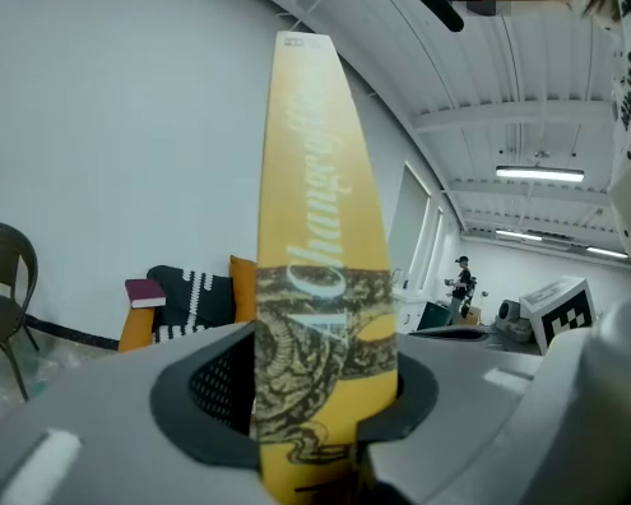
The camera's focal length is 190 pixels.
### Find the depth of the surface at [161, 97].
The camera is 63.1 cm from the surface at [161, 97].

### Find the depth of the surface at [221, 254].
The camera is 108.3 cm from the surface at [221, 254].

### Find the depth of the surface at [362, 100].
The camera is 153.2 cm from the surface at [362, 100].

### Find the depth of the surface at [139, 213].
The camera is 73.9 cm from the surface at [139, 213].

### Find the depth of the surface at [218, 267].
The camera is 109.0 cm from the surface at [218, 267].

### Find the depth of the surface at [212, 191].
The camera is 96.4 cm from the surface at [212, 191].

